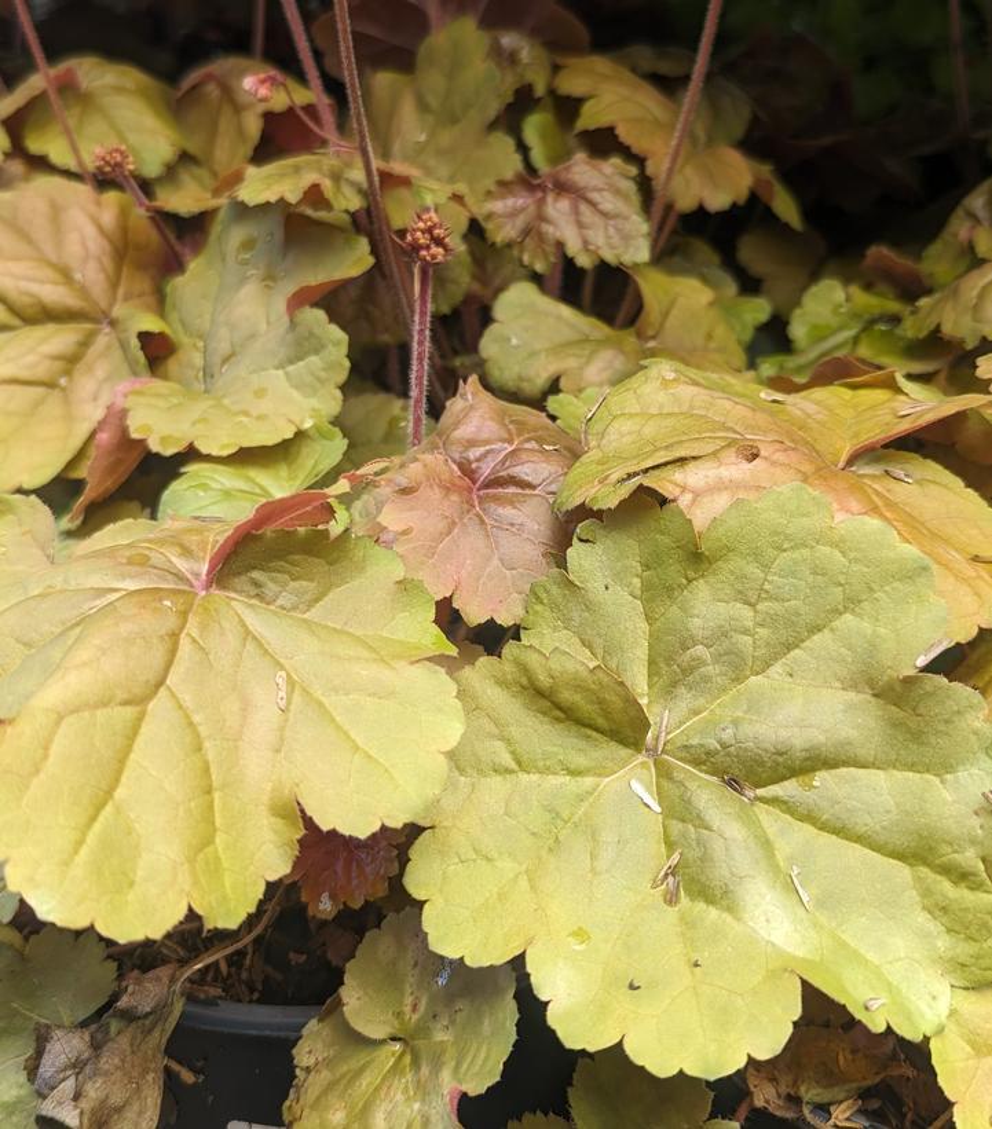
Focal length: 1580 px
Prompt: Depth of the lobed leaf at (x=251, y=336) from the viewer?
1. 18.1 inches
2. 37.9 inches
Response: 1.

